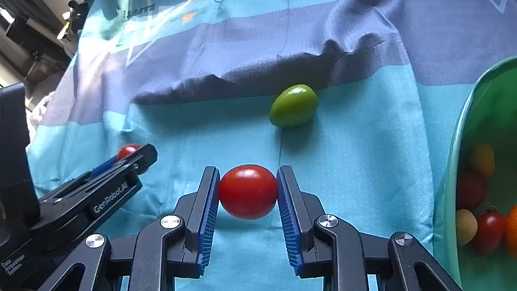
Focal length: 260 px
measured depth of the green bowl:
9.3 cm
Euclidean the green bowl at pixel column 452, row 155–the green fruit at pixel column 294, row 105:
13.5 cm
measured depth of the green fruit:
21.2 cm
